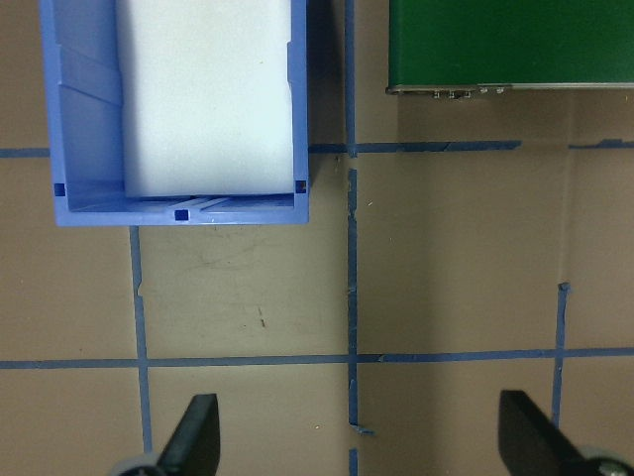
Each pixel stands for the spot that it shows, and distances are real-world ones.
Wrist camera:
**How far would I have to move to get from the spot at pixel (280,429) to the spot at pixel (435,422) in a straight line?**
7.2 inches.

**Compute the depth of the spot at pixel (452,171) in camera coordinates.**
19.7 inches.

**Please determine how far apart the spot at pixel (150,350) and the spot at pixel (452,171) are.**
15.7 inches.

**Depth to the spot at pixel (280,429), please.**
21.4 inches.

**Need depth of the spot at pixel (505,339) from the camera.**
20.8 inches.

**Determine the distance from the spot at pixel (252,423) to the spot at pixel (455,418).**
9.5 inches.

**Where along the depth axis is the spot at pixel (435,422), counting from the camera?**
21.4 inches.

